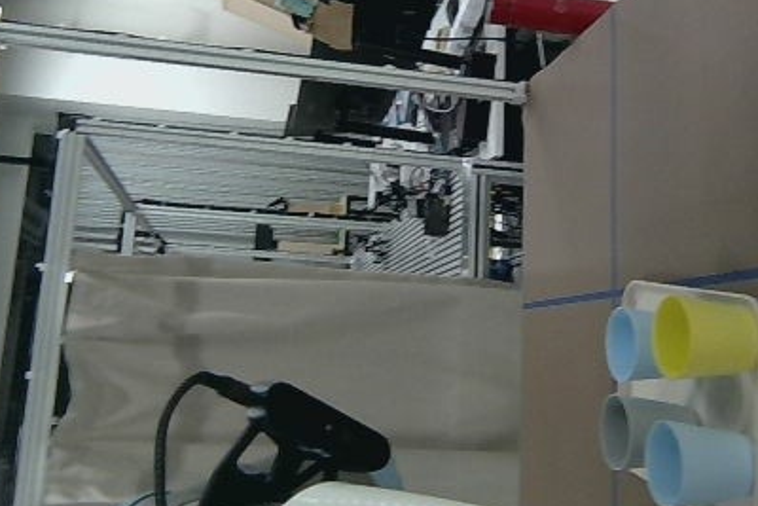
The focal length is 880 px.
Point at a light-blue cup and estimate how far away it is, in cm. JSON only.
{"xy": [698, 465], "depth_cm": 75.8}
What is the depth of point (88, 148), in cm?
213.9
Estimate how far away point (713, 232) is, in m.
0.906
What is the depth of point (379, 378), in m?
1.977
